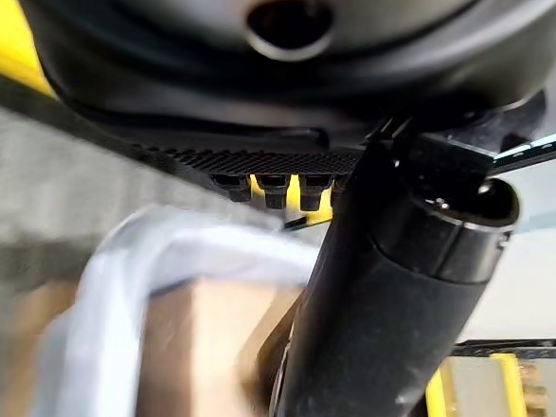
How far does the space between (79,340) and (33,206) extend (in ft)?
1.490

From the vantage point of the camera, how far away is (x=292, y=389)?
7.9 centimetres

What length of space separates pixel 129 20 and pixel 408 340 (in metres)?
0.078

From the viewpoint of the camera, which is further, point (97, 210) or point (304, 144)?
point (97, 210)

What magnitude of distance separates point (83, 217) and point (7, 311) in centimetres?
19.2

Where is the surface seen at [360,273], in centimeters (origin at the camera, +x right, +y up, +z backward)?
(1.8, -1.4, -6.1)

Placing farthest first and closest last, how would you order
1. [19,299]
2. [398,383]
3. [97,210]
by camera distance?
[97,210] → [19,299] → [398,383]

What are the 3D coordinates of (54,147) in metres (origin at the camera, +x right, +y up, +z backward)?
(-0.419, 0.113, -0.582)

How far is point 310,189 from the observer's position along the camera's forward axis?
135mm

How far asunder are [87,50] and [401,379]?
9.1 cm

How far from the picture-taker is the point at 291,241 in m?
0.359

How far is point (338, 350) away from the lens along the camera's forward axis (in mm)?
68

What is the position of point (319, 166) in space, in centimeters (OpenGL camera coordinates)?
(1.2, 1.2, -8.2)

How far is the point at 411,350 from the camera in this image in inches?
2.44

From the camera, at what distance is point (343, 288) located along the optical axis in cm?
6.4

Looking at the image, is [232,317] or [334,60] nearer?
[334,60]

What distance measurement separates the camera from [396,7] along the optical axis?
0.130 ft

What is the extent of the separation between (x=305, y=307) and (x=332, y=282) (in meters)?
0.014

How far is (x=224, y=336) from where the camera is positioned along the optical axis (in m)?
0.309

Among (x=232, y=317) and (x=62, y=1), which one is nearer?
(x=62, y=1)

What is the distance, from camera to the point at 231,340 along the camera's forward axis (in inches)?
12.33

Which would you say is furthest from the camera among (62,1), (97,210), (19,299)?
(97,210)

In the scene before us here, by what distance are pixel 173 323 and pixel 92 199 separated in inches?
16.25
